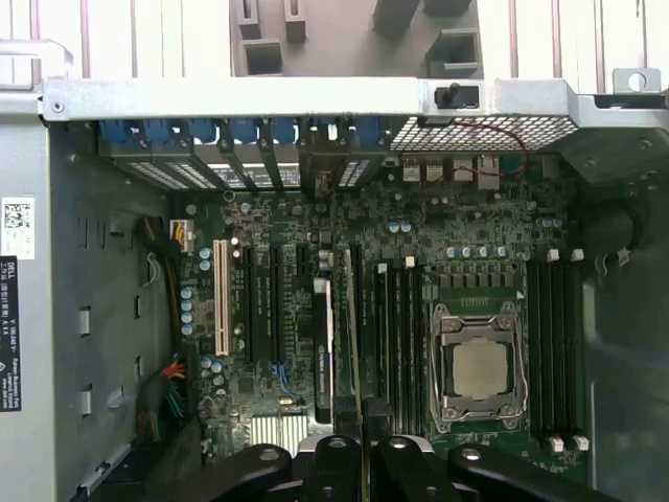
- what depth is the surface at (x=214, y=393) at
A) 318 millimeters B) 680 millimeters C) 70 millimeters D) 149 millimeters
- A
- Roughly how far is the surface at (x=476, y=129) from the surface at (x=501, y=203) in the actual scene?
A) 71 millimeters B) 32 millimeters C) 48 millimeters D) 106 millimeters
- D
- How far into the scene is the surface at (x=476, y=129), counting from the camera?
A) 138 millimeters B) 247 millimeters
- B
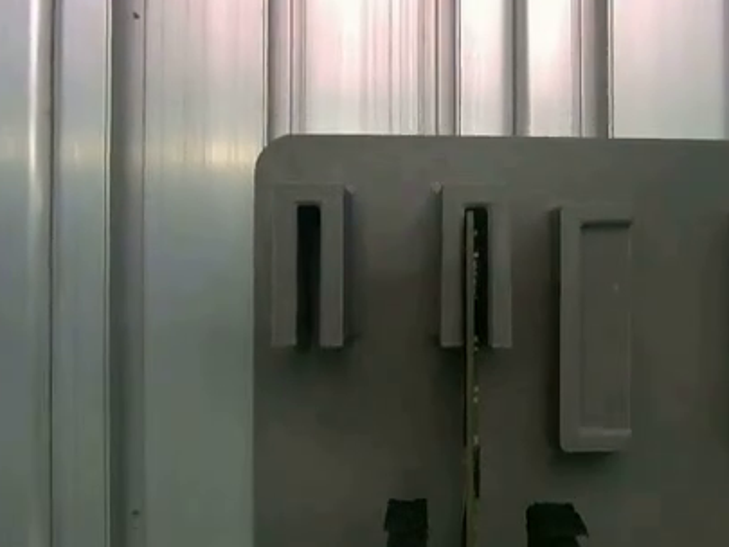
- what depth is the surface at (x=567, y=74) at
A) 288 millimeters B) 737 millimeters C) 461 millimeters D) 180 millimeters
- D
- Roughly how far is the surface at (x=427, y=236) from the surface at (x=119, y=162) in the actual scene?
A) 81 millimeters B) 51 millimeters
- A
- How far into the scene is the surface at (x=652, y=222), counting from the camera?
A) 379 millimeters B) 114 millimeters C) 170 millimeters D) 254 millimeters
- C
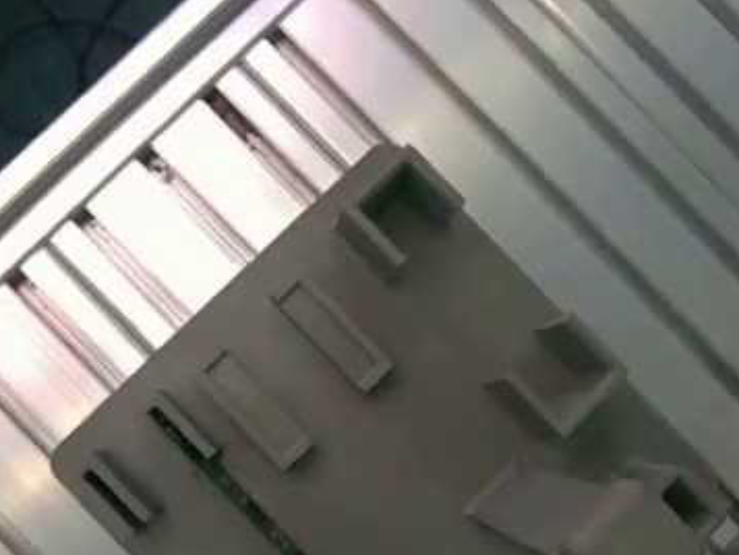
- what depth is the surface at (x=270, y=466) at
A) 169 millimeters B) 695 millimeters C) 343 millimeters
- C
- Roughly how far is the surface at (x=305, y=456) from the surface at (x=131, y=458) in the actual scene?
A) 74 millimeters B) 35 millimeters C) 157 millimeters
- A
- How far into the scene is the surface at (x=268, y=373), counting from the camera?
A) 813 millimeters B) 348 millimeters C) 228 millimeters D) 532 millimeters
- B
